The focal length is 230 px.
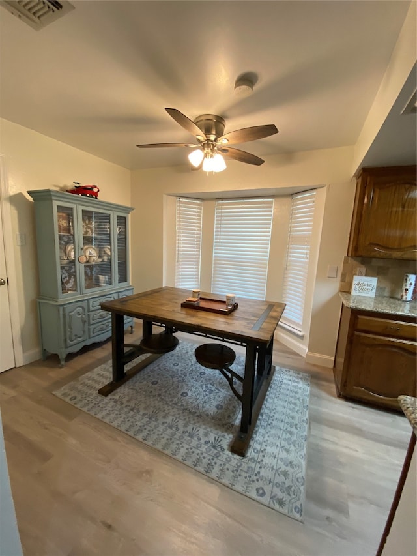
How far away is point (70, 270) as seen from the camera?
2.58 meters

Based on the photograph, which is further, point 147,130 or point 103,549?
point 147,130

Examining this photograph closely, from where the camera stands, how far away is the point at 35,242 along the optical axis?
2.47 meters

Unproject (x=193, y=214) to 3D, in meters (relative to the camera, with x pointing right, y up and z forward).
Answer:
(-0.24, 1.03, 3.66)

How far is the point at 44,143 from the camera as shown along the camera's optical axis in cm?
244

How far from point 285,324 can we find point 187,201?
7.80 ft

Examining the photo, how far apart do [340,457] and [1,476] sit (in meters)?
1.87

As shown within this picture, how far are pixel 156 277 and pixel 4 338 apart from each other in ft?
6.24

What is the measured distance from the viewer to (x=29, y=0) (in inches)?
41.3

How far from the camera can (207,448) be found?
1.58 metres

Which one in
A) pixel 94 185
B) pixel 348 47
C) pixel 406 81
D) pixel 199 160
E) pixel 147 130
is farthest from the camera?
pixel 94 185

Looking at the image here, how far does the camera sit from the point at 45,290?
8.13ft

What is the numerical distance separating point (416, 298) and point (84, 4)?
321 cm

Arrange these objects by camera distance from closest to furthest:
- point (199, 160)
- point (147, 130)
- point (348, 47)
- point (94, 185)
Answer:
point (348, 47)
point (199, 160)
point (147, 130)
point (94, 185)

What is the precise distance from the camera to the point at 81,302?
2.57 m

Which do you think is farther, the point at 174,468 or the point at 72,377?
the point at 72,377

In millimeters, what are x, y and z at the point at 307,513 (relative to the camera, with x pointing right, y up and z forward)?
(534, -1272, 1231)

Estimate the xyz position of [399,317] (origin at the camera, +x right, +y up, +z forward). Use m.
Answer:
(1.56, -0.32, 1.86)

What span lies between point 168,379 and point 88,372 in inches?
32.9

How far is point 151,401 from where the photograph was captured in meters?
2.01

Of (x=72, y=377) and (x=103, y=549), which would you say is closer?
(x=103, y=549)

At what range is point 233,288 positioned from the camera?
3.62 m

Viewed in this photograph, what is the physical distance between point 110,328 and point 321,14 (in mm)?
3205
